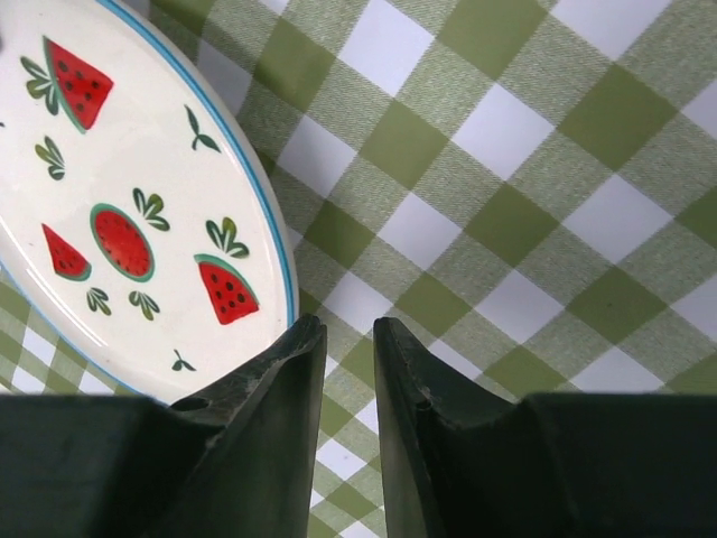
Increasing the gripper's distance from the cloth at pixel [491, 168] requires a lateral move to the left.
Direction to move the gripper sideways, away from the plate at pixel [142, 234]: right.
